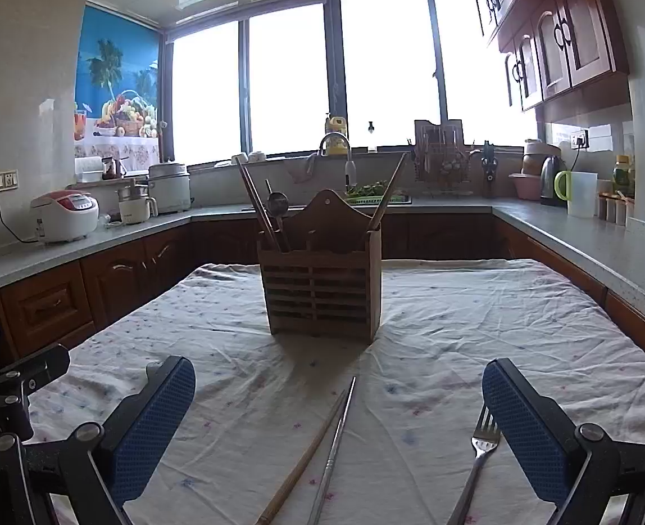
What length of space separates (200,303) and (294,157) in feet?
5.18

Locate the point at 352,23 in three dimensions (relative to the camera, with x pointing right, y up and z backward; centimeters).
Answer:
(18.4, 157.9, -189.8)

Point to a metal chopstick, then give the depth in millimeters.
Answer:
[327,477], 219 millimeters

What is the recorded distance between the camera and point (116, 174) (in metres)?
1.74

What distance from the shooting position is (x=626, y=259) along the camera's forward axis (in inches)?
18.31

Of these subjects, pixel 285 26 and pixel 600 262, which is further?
pixel 285 26

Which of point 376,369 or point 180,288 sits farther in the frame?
point 180,288

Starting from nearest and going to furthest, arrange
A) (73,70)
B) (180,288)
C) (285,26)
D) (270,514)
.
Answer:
(270,514) → (180,288) → (73,70) → (285,26)

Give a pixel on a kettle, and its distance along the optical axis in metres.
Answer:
(548, 176), 1.260 metres

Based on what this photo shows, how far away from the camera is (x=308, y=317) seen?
441mm

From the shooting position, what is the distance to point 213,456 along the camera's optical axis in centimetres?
24.1

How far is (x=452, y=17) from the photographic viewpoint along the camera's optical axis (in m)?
1.72

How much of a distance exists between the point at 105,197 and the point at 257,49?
56.45 inches

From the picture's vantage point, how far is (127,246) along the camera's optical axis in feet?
4.08

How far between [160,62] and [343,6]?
1.45 m

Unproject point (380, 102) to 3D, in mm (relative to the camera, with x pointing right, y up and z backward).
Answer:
(355, 1005, -1989)

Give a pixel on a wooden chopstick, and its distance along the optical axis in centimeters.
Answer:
[282,494], 20.2 centimeters

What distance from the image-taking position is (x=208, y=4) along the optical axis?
194.2 cm

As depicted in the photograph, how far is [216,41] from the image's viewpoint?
2123mm

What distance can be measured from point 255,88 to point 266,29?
0.47 m
